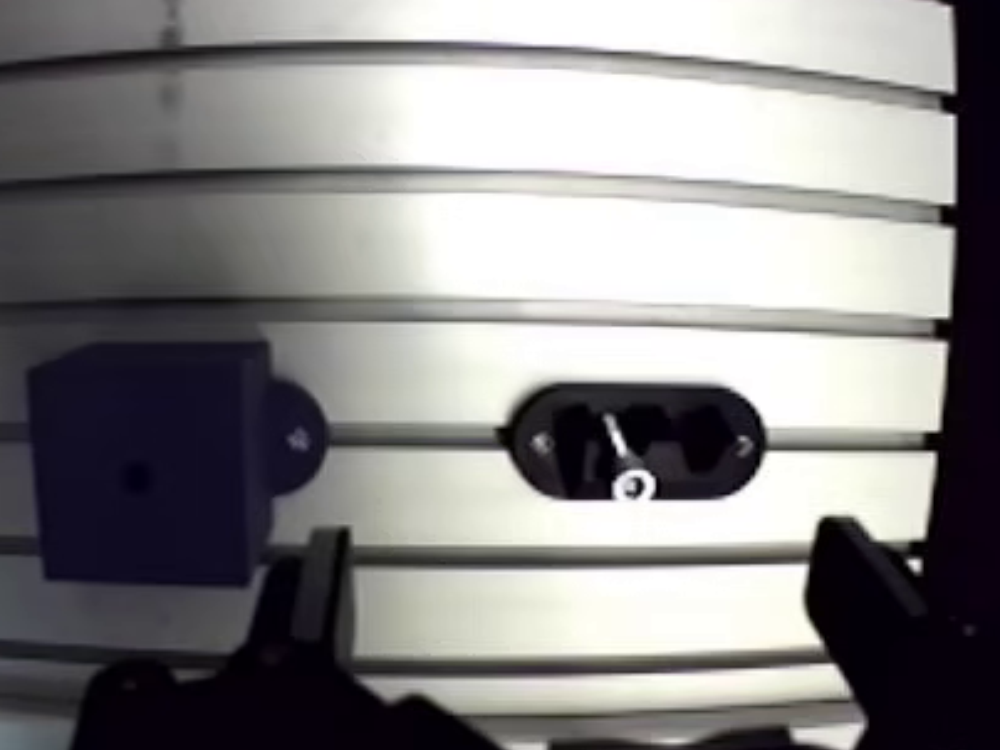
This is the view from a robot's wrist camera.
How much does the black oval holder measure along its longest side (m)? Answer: 0.107 meters
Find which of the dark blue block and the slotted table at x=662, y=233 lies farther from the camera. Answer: The slotted table
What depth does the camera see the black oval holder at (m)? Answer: 0.342 meters
